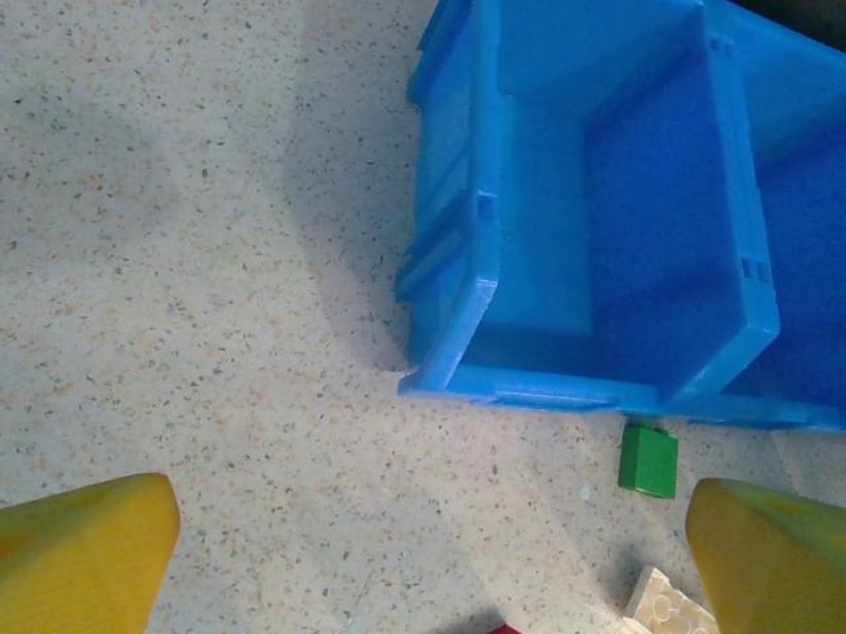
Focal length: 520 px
Q1. Swiping the small green brick at column 648, row 458 toward the gripper: right or left, from the camera's view?
A1. left

Q2. If a grasp were aimed at the exact centre of this view, on which side of the gripper would the small green brick at column 648, row 458 be, left or right?
A2. right

Q3. Would the cream brick at column 672, row 604 be right of centre in a horizontally flipped copy of this image?
A3. no

Q4. If this photo were flipped upside down, would the cream brick at column 672, row 604 appear below the small green brick at column 648, row 458?
A4. no

